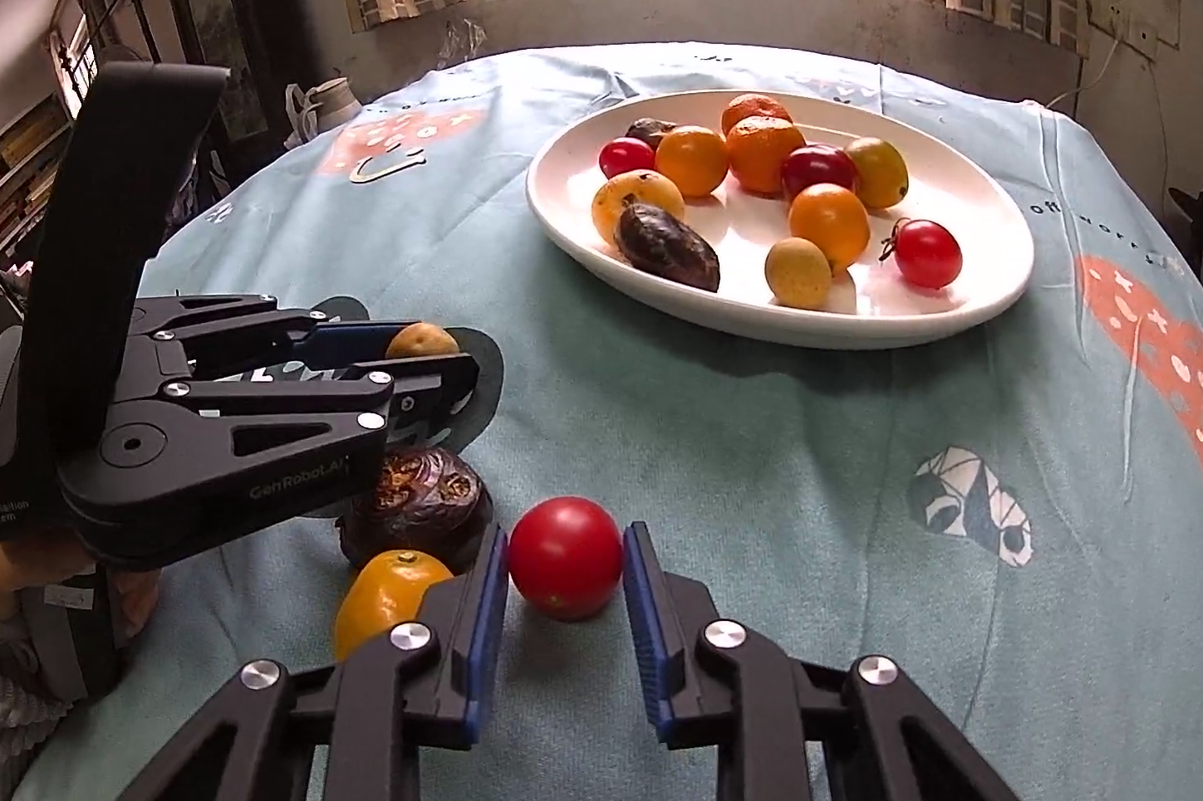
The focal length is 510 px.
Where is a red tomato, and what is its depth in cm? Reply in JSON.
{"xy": [566, 569], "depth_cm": 11.3}
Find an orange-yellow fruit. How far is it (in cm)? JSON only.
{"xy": [385, 596], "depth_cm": 10.5}
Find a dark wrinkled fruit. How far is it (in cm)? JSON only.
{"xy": [419, 505], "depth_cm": 13.3}
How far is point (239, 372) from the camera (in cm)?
15.1
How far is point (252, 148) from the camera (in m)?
1.34
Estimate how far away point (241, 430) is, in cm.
10.1
